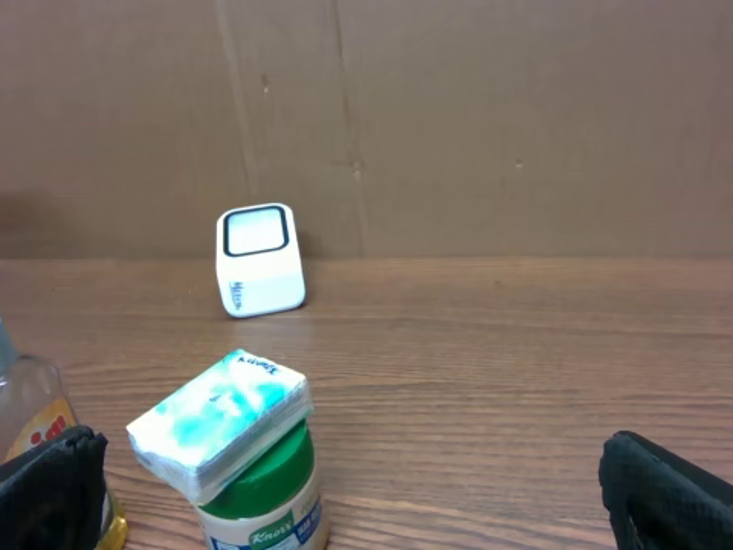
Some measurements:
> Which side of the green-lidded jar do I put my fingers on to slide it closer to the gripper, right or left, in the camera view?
Left
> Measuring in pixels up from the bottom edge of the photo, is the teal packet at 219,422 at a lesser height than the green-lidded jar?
No
